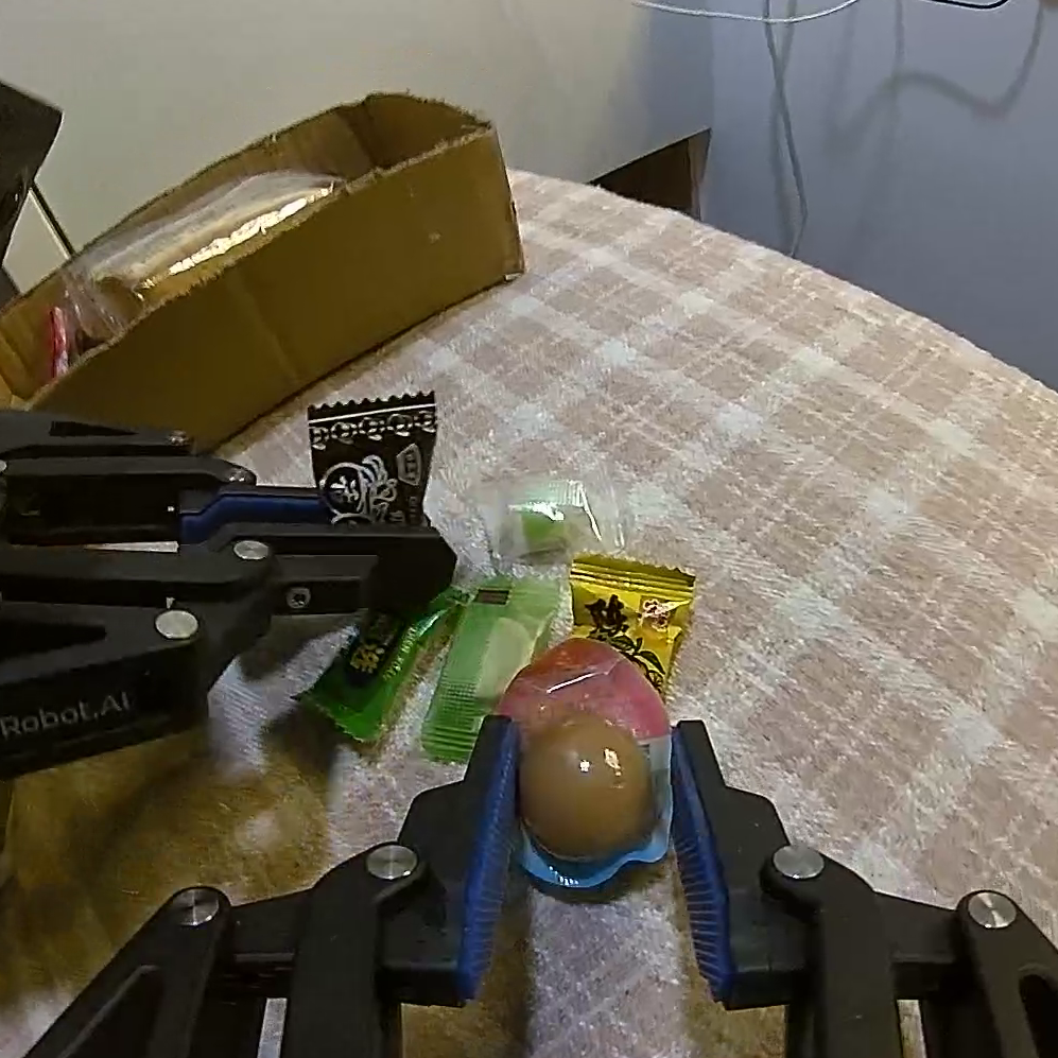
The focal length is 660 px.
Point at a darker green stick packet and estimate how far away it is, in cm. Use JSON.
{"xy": [377, 671], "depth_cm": 14.8}
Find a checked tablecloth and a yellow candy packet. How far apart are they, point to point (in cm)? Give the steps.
Checked tablecloth: pixel (951, 539), depth ≈ 15.0 cm
Yellow candy packet: pixel (628, 609), depth ≈ 14.0 cm
Difference across the image ≈ 8.7 cm
Depth difference = 15.0 - 14.0 = 1.0 cm
Distance = √(difference across the image² + depth difference²) = √(8.7² + 1.0²) = 8.8 cm
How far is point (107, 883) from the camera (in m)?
0.127
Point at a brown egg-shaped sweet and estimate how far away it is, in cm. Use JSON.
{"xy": [585, 790], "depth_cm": 10.7}
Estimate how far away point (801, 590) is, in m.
0.150
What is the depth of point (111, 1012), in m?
0.044
